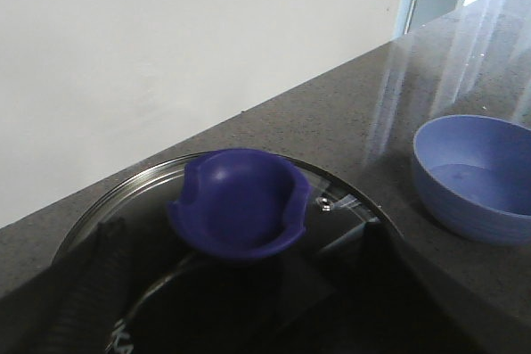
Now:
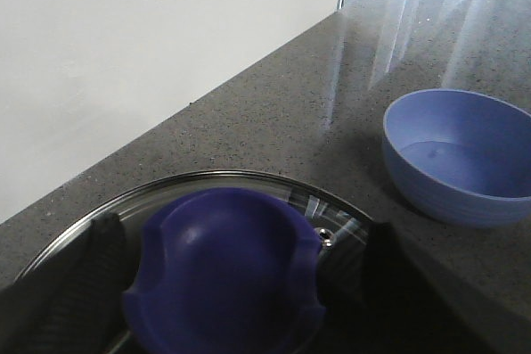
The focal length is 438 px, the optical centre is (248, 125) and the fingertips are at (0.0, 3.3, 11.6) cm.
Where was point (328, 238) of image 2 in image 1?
[328, 205]
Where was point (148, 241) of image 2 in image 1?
[188, 176]
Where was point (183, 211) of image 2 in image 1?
[216, 160]
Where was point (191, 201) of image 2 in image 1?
[222, 154]
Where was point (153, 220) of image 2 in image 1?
[193, 163]
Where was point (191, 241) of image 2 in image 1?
[220, 180]
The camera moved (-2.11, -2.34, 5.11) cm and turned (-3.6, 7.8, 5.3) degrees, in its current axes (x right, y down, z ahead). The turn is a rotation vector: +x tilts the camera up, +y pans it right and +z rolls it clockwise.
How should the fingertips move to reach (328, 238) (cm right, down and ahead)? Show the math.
In image 1: (328, 205)
Lens distortion: small
Corrected for the turn = (328, 205) rotated by (3.6, -7.8, -5.3) degrees = (273, 171)
Shift in y = 171 − 238 = -67 px
Pixels from centre = 171 − 125 = 46 px
Depth = (focal length × move down − pixels from centre × move ahead) / shift = (438 × (-2.34) − 46 × 5.11) / (-67) = (-1024.92 − 235.06) / (-67) = -1259.98 / (-67) = 18.8 cm
Right of the camera = (x − centre x) × depth / focal length = (328 − 248) × 18.8 / 438 = 3.4 cm
Down from the camera = (y − centre y) × depth / focal length = (238 − 125) × 18.8 / 438 = 4.9 cm
From the fingertips = (right, down, depth) − fingertips = (3.4, 4.9, 18.8) − (0.0, 3.3, 11.6) = (3.4, 1.6, 7.2) cm
Would the fingertips close on that exact spot? no
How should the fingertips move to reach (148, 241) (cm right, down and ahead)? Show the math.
In image 1: (188, 176)
Lens distortion: small
Corrected for the turn = (188, 176) rotated by (3.6, -7.8, -5.3) degrees = (130, 158)
Shift in y = 158 − 241 = -83 px
Pixels from centre = 158 − 125 = 33 px
Depth = (focal length × move down − pixels from centre × move ahead) / shift = (438 × (-2.34) − 33 × 5.11) / (-83) = (-1024.92 − 168.63) / (-83) = -1193.55 / (-83) = 14.4 cm
Right of the camera = (x − centre x) × depth / focal length = (148 − 248) × 14.4 / 438 = -3.3 cm
Down from the camera = (y − centre y) × depth / focal length = (241 − 125) × 14.4 / 438 = 3.8 cm
From the fingertips = (right, down, depth) − fingertips = (-3.3, 3.8, 14.4) − (0.0, 3.3, 11.6) = (-3.3, 0.5, 2.8) cm
Would the fingertips close on that exact spot? no
